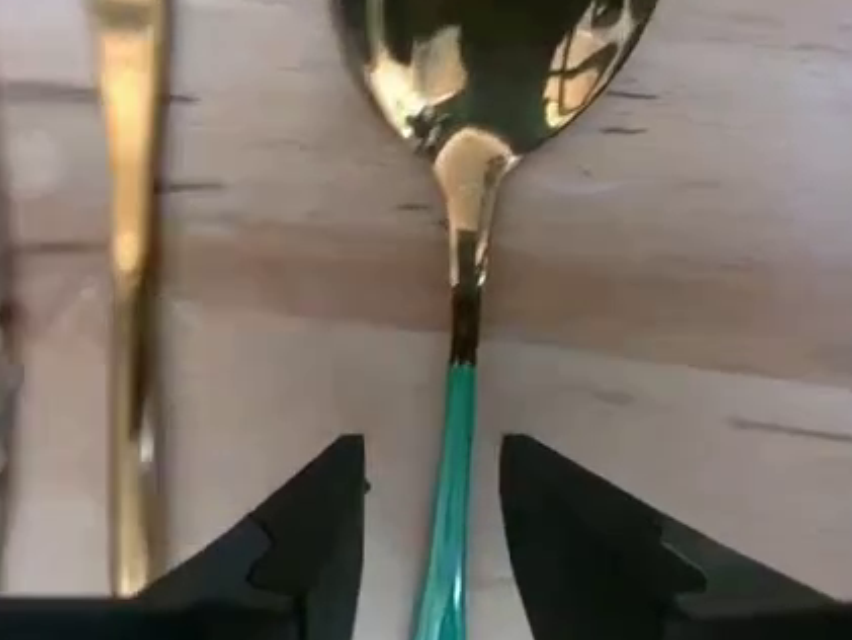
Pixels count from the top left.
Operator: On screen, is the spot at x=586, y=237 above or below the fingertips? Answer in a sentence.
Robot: The spot at x=586, y=237 appears above the fingertips in the image.
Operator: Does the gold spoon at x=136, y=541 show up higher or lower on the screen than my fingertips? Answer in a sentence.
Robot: The gold spoon at x=136, y=541 is lower in the 2D image.
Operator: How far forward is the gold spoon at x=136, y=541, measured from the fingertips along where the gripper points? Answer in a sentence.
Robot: It's 0.3 inches.
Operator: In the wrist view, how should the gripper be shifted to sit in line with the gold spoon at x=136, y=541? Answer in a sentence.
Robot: I'd say 2.1 inches left and 0.9 inches down.
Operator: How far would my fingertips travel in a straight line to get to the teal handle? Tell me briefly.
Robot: About 1.5 inches straight-line.
